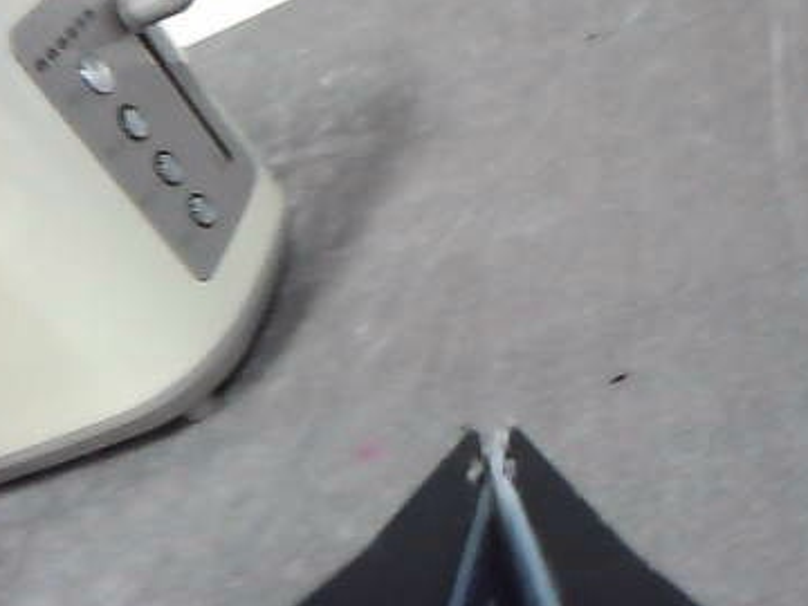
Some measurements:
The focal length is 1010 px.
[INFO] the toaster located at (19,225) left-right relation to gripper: Left
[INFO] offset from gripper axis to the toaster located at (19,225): Left by 15.6 cm, then down by 3.8 cm
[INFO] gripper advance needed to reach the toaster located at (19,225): 21.1 cm
